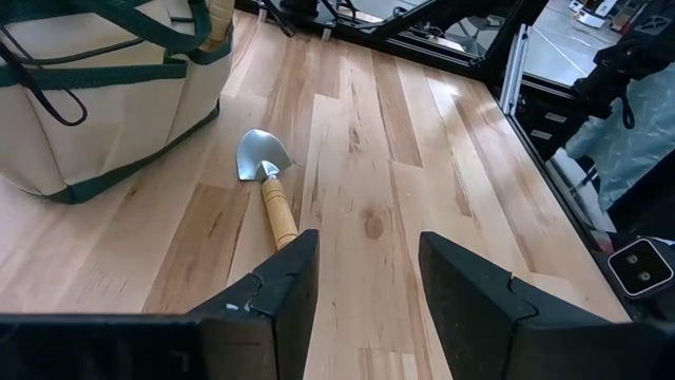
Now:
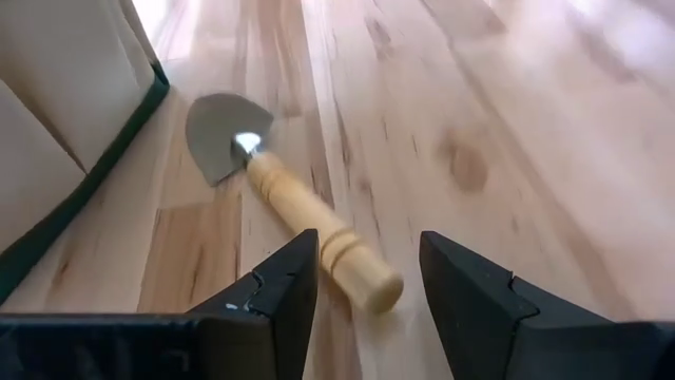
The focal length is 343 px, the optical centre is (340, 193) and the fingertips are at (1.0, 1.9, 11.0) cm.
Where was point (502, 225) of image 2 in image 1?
[379, 259]
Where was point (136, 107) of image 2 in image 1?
[203, 117]
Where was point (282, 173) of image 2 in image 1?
[281, 194]
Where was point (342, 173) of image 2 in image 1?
[309, 205]
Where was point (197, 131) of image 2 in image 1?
[245, 149]
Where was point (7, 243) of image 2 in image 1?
[110, 168]
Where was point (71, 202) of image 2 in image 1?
[150, 157]
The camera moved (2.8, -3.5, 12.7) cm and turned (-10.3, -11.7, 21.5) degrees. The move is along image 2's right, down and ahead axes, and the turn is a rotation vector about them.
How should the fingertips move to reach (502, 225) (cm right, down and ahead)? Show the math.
Same point in image 1: (379, 259)
Lens distortion: small
Corrected for the turn = (379, 259) rotated by (10.3, 11.7, -21.5) degrees = (461, 167)
Disparity in y = 167 − 225 = -58 px
Pixels from centre = 167 − 193 = -26 px
Depth = (focal length × move down − pixels from centre × move ahead) ÷ disparity = (343 × (-3.5) − (-26) × 12.7) ÷ (-58) = (-1200.5 − (-330.2)) ÷ (-58) = -870.3 ÷ (-58) = 15.0 cm
Right of the camera = (x − centre x) × depth ÷ focal length = (502 − 340) × 15.0 ÷ 343 = 7.1 cm
Down from the camera = (y − centre y) × depth ÷ focal length = (225 − 193) × 15.0 ÷ 343 = 1.4 cm
From the fingertips = (right, down, depth) − fingertips = (7.1, 1.4, 15.0) − (1.0, 1.9, 11.0) = (6.1, -0.5, 4.0) cm
Would the fingertips close on that exact spot? no
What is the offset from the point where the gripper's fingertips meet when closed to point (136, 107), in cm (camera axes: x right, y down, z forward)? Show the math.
Same point in image 1: (203, 117)
Lens distortion: small
Corrected for the turn = (203, 117) rotated by (10.3, 11.7, -21.5) degrees = (245, 101)
Disparity in x = 245 − 136 = 109 px
Pixels from centre = 245 − 340 = -95 px
Depth = (focal length × move right − pixels from centre × move ahead) ÷ disparity = (343 × 2.8 − (-95) × 12.7) ÷ 109 = (960.4 − (-1206.5)) ÷ 109 = 2166.9 ÷ 109 = 19.9 cm
Right of the camera ≈ -12.0 cm
Down from the camera ≈ -5.1 cm
From the fingertips = (right, down, depth) − fingertips = (-12.0, -5.1, 19.9) − (1.0, 1.9, 11.0) = (-13.0, -7.0, 8.9) cm
Would the fingertips close on that exact spot? no
